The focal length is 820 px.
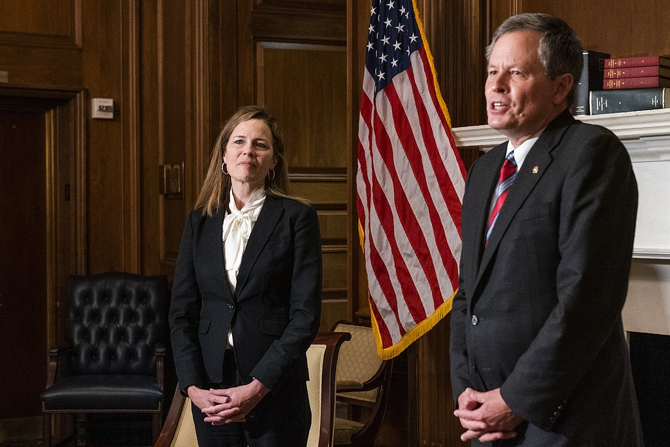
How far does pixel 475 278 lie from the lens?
1709mm

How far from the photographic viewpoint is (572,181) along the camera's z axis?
1578 millimetres

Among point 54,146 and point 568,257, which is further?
point 54,146

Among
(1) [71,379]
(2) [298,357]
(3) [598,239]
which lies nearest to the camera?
(3) [598,239]

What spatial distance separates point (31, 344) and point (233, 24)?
105 inches

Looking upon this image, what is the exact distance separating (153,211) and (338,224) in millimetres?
1361

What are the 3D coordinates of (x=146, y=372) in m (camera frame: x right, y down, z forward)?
(-1.22, 0.96, 5.30)

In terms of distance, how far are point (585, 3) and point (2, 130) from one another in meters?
4.04

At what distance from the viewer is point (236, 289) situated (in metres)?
2.27

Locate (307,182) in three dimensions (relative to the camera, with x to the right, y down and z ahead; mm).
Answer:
(-202, -300, 5962)

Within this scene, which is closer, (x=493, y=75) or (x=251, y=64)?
(x=493, y=75)

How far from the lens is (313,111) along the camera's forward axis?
19.6 feet

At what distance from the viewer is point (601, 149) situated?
160 cm

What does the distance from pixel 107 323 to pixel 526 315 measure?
13.8ft

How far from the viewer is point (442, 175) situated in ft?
12.1

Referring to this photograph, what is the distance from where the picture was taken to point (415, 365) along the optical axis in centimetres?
406

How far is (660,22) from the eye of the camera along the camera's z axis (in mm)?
3183

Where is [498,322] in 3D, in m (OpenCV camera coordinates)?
(0.33, 0.20, 1.65)

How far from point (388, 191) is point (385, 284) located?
0.44 meters

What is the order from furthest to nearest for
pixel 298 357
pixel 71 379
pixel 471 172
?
pixel 71 379 > pixel 298 357 > pixel 471 172

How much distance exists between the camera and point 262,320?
2255 millimetres

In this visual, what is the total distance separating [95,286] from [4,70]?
159cm
